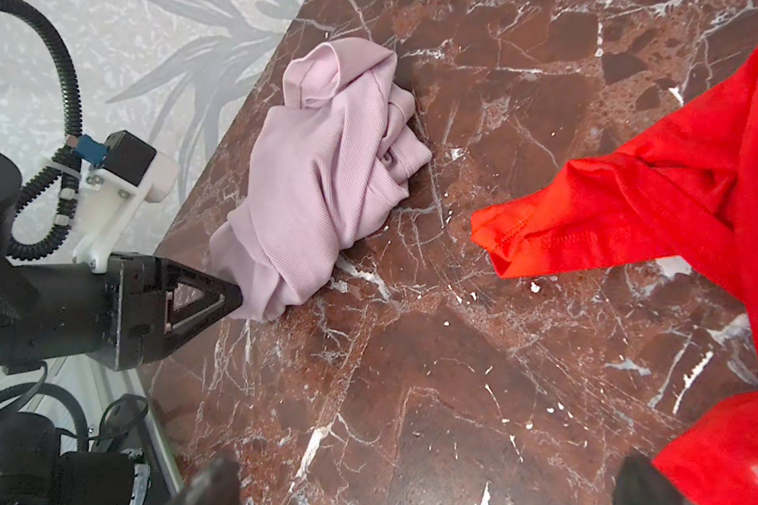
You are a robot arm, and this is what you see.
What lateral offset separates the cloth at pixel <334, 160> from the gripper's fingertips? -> left 66 mm
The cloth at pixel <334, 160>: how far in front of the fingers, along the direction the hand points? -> 289 mm
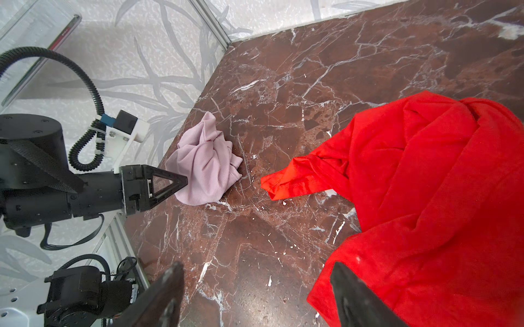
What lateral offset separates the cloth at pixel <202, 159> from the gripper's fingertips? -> left 103 mm
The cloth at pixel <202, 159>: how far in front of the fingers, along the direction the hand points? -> 279 mm
